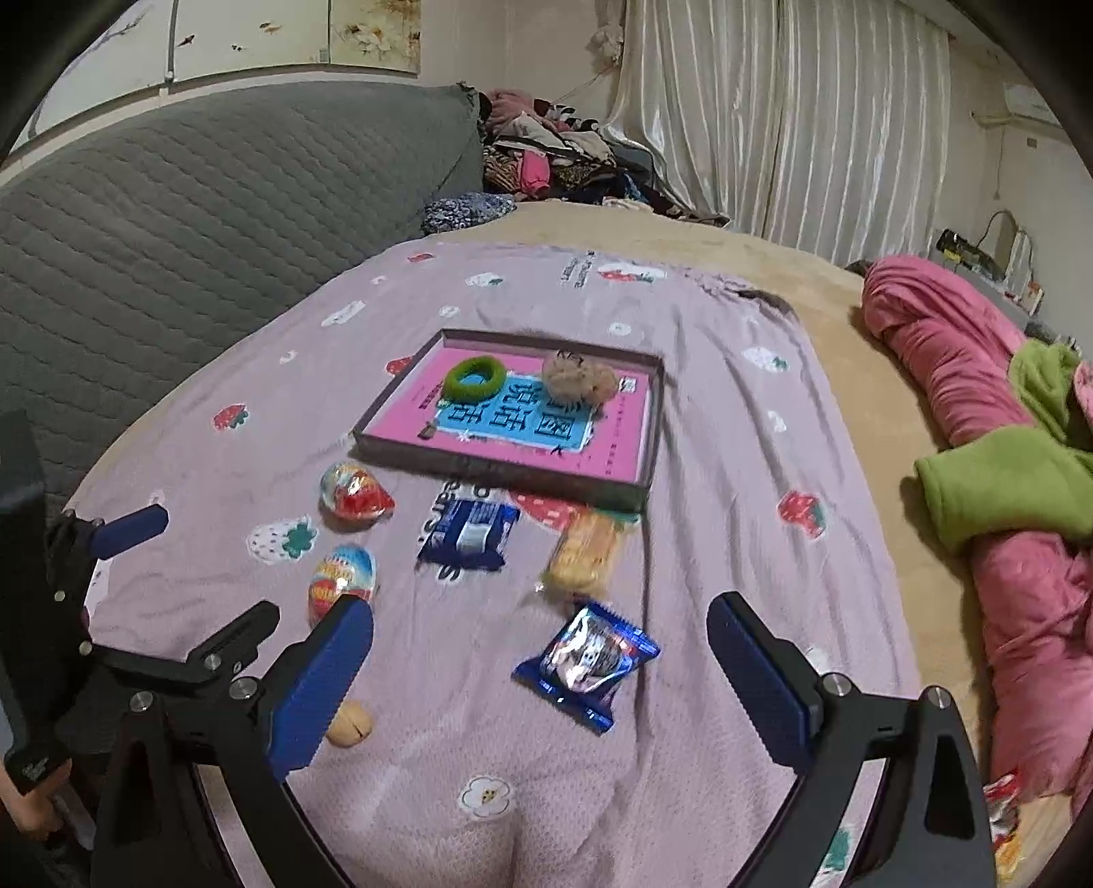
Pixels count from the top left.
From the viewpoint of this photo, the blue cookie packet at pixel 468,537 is 31.3 cm away.
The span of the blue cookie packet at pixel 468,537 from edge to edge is 5.8 cm.
